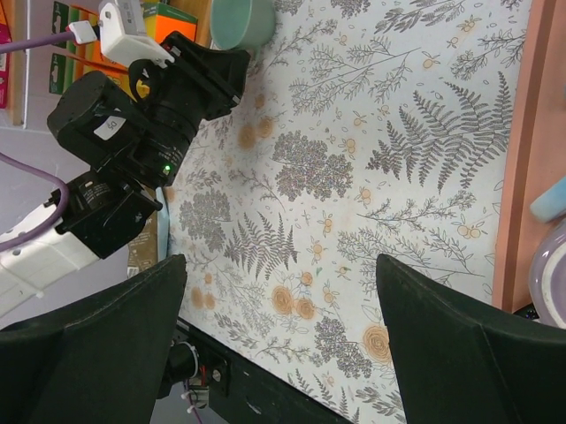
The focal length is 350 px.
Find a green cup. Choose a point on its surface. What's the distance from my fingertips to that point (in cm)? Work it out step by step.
Where the fingertips would meet: pixel (280, 260), depth ≈ 14.9 cm
Green cup: pixel (234, 26), depth ≈ 47.1 cm
Ahead = object depth − fingertip depth = 47.1 − 14.9 = 32.2 cm
Right of the fingertips ≈ -6.5 cm
Down from the fingertips ≈ -27.8 cm
Total distance = √(ahead² + right² + down²) = √(32.2² + (-6.5)² + (-27.8)²) = 43.0 cm
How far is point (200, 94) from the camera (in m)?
0.37
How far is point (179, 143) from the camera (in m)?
0.35
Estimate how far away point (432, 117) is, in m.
0.33
